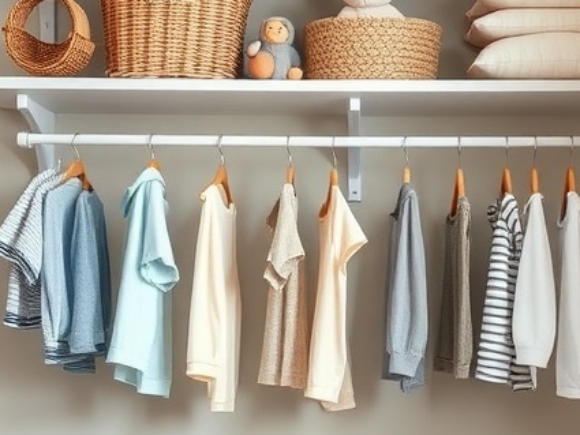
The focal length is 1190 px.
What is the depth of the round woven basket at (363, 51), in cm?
257.2
